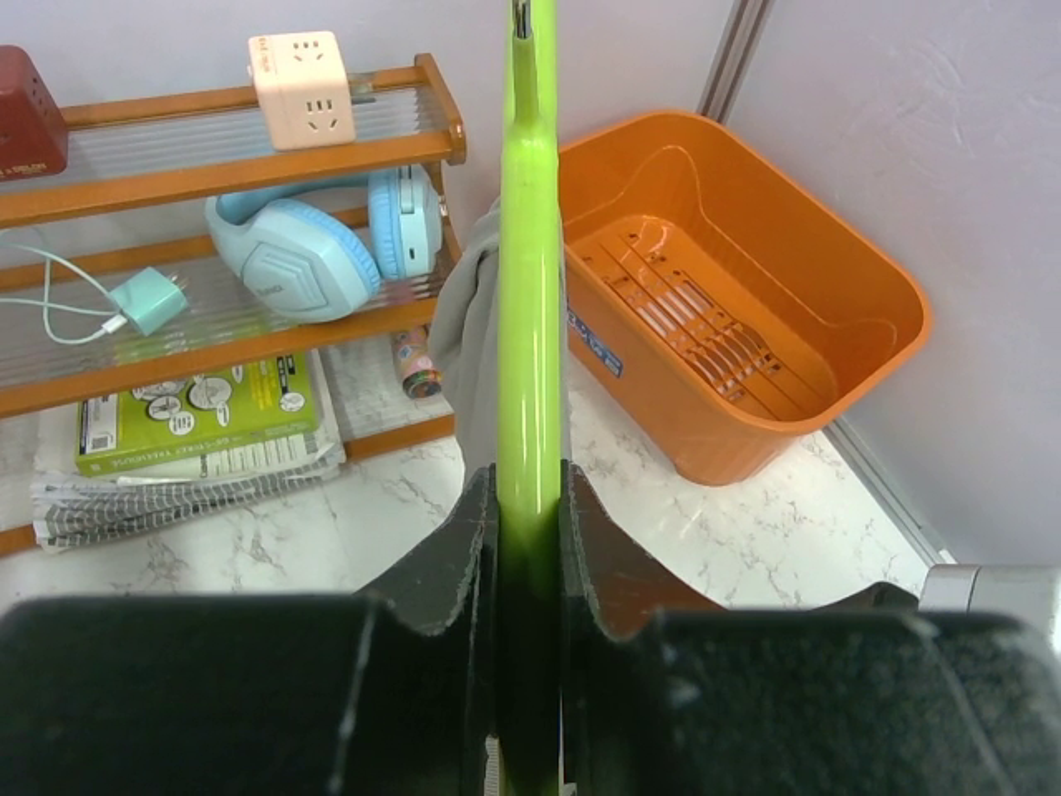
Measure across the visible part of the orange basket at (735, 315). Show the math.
Real size ≈ 29.4 cm
Edge pixels: (595, 376), (805, 193)
Size in the image = sqrt((805 - 595)^2 + (376 - 193)^2) = 279 px
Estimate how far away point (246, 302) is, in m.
0.55
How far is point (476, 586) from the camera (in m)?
0.08
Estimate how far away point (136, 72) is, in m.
0.48
